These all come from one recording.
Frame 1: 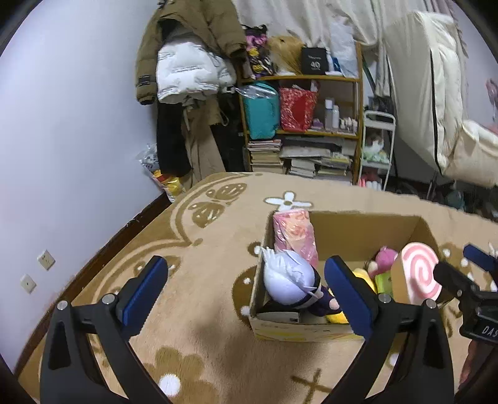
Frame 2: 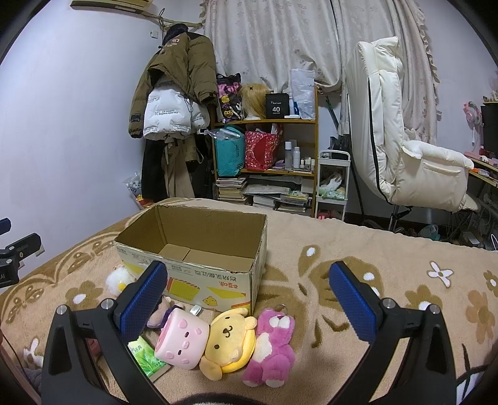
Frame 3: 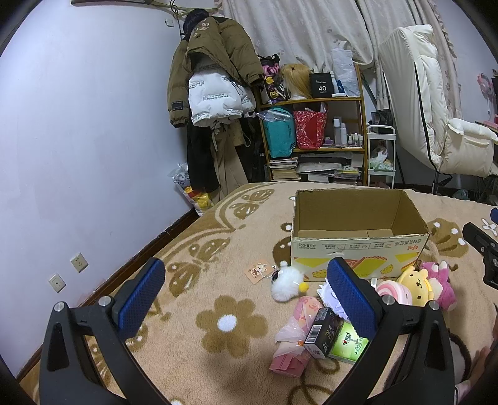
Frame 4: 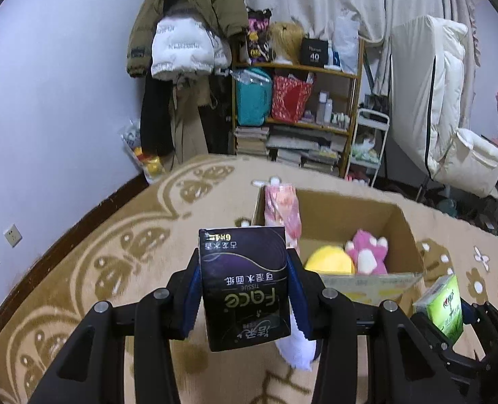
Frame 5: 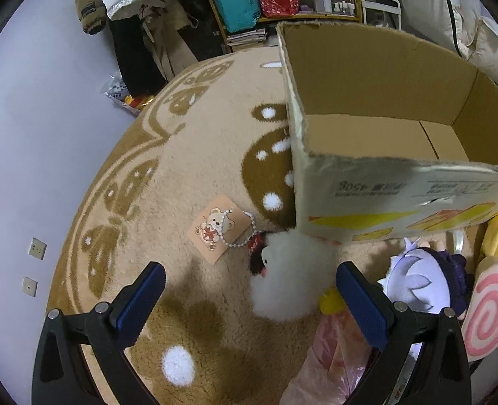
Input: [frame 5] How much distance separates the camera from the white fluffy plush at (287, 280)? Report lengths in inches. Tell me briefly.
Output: The white fluffy plush at (287, 280) sits about 5.5 inches away.
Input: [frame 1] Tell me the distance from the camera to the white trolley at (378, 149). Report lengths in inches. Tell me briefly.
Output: The camera is 34.7 inches from the white trolley at (378, 149).
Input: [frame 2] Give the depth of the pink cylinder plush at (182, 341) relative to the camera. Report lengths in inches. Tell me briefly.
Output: 6.9 inches or so.
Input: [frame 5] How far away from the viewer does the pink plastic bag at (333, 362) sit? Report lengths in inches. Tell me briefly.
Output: Estimated at 3.5 inches.
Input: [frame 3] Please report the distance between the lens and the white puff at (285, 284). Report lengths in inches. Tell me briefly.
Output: 10.9 inches, roughly.
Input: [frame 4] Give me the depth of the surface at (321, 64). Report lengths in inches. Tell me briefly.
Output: That's 34.0 inches.
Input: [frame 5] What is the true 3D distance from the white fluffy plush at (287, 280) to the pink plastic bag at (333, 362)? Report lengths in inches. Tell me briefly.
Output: approx 2.8 inches
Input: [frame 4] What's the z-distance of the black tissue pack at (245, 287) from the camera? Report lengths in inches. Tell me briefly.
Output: 3.5 inches.
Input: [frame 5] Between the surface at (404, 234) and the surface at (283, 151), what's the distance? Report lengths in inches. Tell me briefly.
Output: Estimated: 5.2 inches.
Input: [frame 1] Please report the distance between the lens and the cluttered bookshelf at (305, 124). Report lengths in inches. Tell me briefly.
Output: Its depth is about 38.2 inches.
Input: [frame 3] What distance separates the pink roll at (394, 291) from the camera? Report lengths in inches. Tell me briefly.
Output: It's roughly 7.2 inches from the lens.
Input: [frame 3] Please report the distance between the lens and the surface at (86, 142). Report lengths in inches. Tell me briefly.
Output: About 29.8 inches from the camera.
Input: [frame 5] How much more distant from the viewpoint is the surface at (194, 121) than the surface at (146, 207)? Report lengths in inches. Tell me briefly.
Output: I'd say 2.4 inches.
